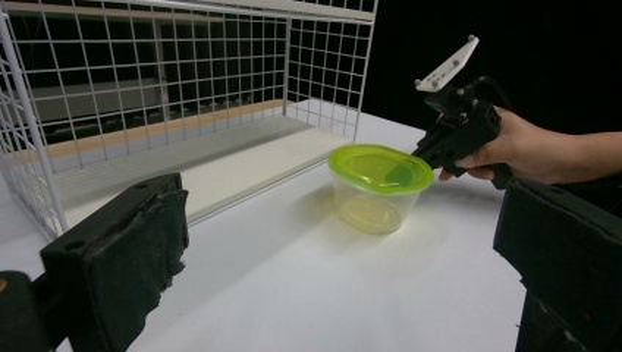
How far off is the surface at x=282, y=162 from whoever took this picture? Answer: 42 centimeters
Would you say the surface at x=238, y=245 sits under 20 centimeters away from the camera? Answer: no
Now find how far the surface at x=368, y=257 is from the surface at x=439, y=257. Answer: 7 centimeters
